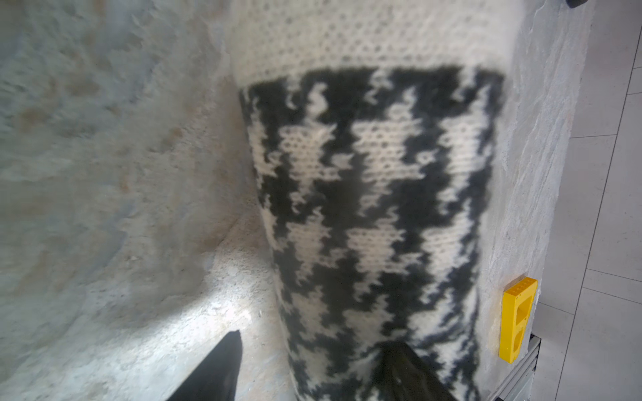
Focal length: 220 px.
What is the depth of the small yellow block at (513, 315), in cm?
33.8
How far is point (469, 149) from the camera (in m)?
0.065
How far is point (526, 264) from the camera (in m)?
0.371
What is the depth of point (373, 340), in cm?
8.1
